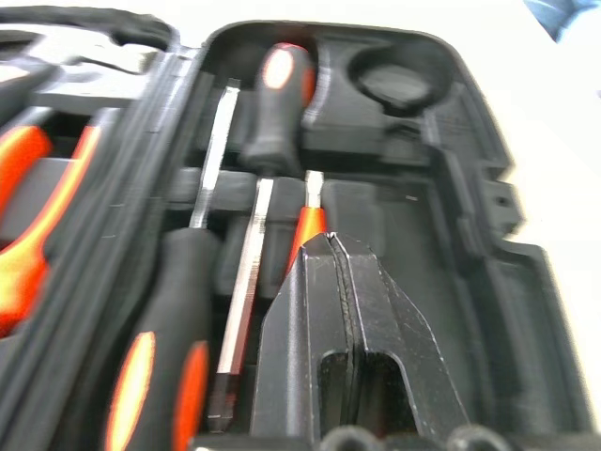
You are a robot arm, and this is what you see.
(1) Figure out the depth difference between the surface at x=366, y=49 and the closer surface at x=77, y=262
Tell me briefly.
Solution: 3.5 inches behind.
